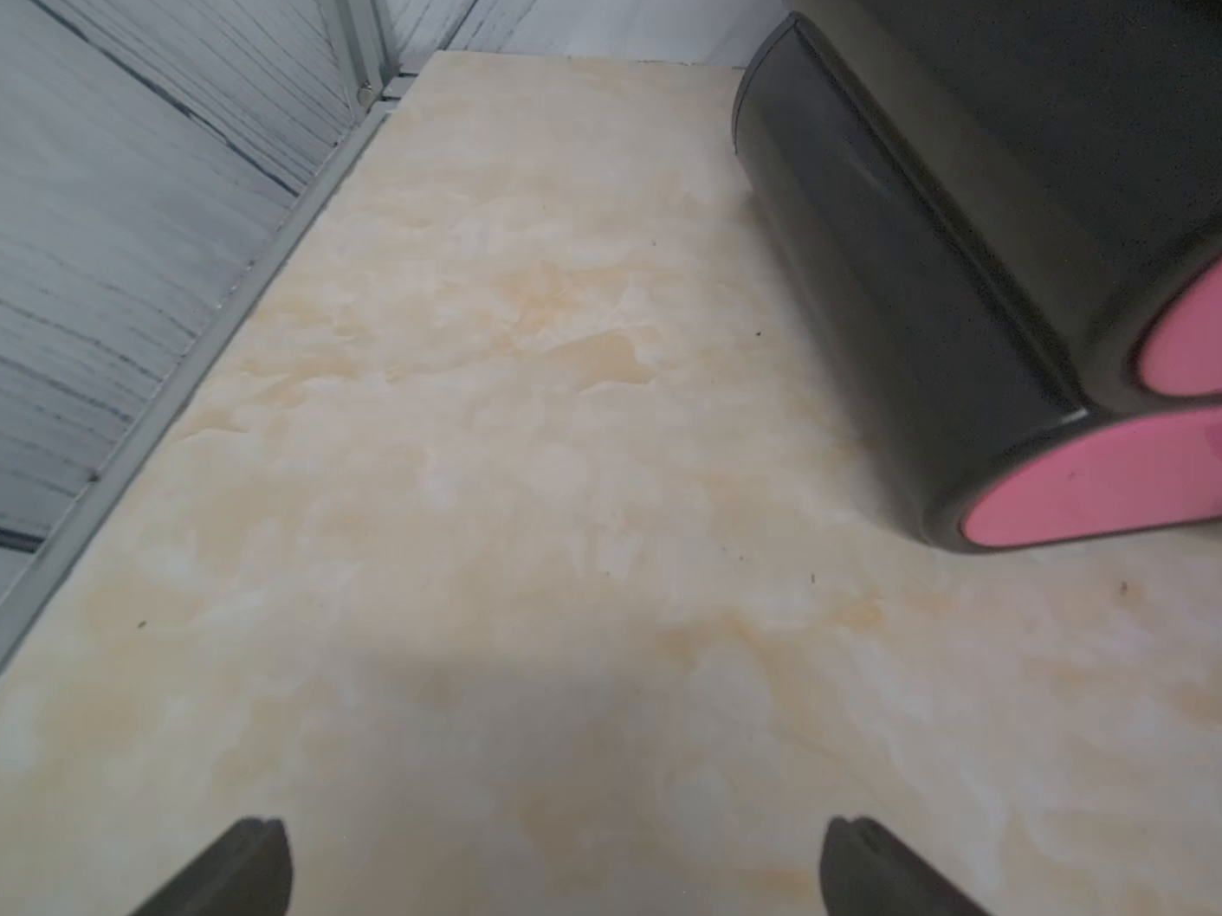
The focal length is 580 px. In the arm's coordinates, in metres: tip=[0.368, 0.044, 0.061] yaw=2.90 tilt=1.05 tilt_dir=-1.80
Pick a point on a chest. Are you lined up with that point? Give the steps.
Chest: pixel (990, 224)
Spot straight below the gripper: (542, 853)
Gap right in the image ~ 0.105 m
Gap up in the image ~ 0.110 m
Image right, in the arm's axes = (cos(yaw), sin(yaw)) = (cos(2.90), sin(2.90)) = (-0.971, 0.239)
Image up, in the arm's axes = (-sin(yaw), cos(yaw)) = (-0.239, -0.971)
Move = gap right * image right + gap up * image up = 0.105 * (-0.971, 0.239) + 0.110 * (-0.239, -0.971) = (-0.128, -0.082) m
New position = tip + move = (0.368, 0.044) + (-0.128, -0.082) = (0.240, -0.038) m
Distance to move = sqrt((-0.128)**2 + (-0.082)**2) = 0.152 m
Lined up (within 0.02 m)? 0.152 >= 0.02, so no
